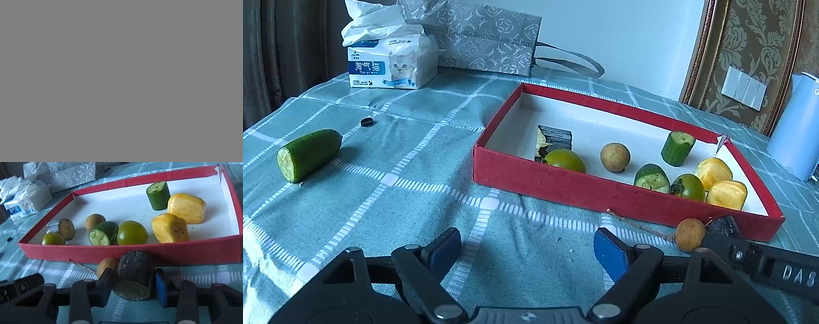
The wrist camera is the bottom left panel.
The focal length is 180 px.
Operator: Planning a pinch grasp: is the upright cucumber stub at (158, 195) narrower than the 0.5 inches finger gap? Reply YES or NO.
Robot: NO
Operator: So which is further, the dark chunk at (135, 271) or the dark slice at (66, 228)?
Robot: the dark slice
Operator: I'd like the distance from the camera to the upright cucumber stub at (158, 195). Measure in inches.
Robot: about 9.9 inches
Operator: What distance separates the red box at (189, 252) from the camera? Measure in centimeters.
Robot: about 15.3 centimeters
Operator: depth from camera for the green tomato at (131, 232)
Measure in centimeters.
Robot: about 19.8 centimeters
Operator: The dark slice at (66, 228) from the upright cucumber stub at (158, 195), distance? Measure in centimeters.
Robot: about 14.7 centimeters
